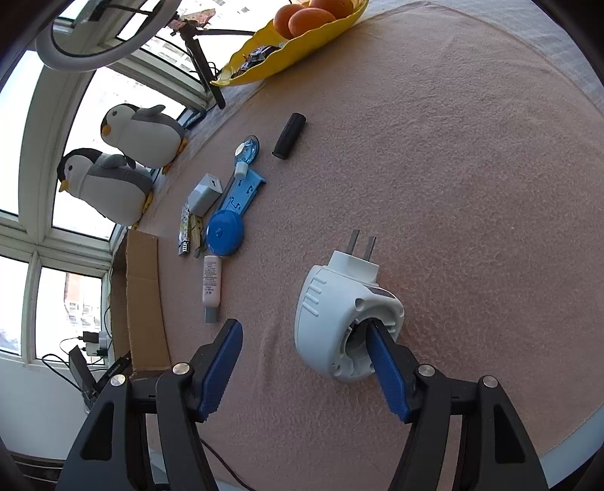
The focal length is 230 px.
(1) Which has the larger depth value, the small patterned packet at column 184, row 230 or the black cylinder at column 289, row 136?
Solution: The small patterned packet
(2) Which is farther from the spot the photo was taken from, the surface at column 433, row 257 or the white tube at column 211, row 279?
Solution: The white tube at column 211, row 279
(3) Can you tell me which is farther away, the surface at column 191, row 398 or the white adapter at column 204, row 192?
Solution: The white adapter at column 204, row 192
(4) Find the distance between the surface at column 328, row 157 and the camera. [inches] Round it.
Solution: ~8 inches
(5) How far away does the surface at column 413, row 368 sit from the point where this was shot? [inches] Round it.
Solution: ~3 inches
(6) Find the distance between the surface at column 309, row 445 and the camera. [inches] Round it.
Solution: ~6 inches
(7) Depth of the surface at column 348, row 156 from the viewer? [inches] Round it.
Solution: ~7 inches
